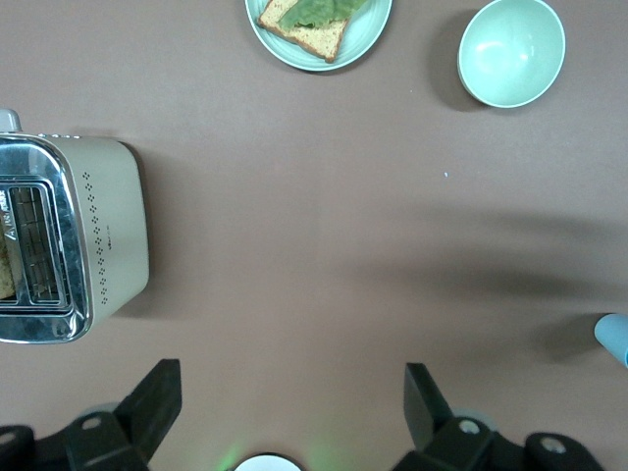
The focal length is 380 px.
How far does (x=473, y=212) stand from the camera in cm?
58.9

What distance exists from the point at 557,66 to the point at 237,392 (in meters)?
0.701

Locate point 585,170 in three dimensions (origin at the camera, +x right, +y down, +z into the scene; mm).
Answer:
(406, -105, 570)

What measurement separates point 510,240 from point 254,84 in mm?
460

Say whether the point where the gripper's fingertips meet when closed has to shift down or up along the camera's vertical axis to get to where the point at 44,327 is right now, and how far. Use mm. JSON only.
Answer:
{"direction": "down", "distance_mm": 46}

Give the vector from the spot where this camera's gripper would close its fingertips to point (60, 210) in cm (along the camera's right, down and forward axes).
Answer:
(-27.9, -9.5, 26.1)

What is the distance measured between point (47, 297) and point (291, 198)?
346mm

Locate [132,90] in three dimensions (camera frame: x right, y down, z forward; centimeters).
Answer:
(-27.4, -22.2, 56.1)

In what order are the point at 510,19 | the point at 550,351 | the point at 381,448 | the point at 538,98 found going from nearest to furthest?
the point at 510,19, the point at 538,98, the point at 550,351, the point at 381,448

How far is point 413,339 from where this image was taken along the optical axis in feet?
2.104

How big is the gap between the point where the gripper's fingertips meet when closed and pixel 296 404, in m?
0.563

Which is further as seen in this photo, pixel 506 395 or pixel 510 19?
pixel 506 395

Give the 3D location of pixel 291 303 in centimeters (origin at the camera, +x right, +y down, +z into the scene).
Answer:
(-4.2, 10.6, 63.2)

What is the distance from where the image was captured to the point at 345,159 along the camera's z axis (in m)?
0.576

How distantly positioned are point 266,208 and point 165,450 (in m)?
0.502

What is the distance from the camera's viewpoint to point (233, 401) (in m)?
0.679

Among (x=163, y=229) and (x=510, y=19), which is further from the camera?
(x=163, y=229)

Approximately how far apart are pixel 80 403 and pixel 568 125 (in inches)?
36.96

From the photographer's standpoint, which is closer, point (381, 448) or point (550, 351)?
point (550, 351)

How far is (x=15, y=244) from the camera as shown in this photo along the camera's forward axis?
1.439 ft

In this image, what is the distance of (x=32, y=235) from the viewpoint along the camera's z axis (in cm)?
44.0

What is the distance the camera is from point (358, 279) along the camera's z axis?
61.9cm

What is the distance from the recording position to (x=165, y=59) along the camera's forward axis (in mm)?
550

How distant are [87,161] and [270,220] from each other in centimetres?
25.8

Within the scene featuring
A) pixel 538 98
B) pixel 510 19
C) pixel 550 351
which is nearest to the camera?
pixel 510 19

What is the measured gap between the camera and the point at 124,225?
0.524 meters

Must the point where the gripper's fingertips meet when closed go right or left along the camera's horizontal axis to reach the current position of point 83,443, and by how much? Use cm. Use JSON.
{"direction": "left", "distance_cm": 5.1}
